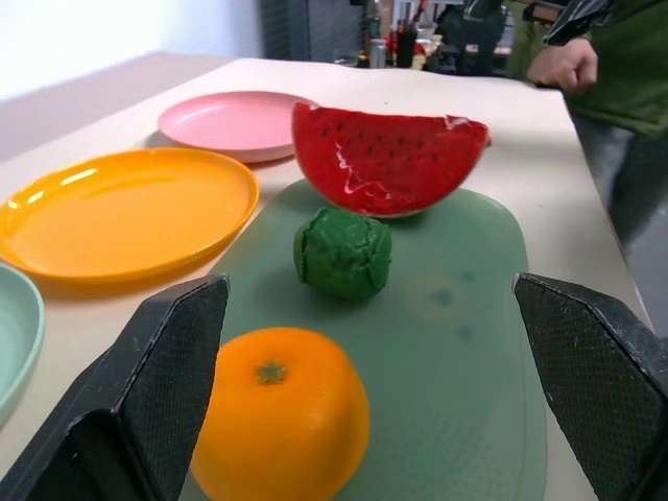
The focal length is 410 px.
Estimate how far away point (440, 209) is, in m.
0.350
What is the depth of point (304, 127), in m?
0.331
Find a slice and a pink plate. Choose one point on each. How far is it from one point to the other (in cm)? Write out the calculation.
Slice: pixel (381, 166), depth ≈ 31.8 cm
Pink plate: pixel (246, 125), depth ≈ 49.5 cm
Difference in the image plane ≈ 16.6 cm
Depth difference = 49.5 - 31.8 = 17.7 cm
Distance = √(difference in the image plane² + depth difference²) = √(16.6² + 17.7²) = 24.3 cm
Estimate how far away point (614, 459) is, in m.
0.065
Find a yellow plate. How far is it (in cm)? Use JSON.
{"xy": [133, 214], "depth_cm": 33.4}
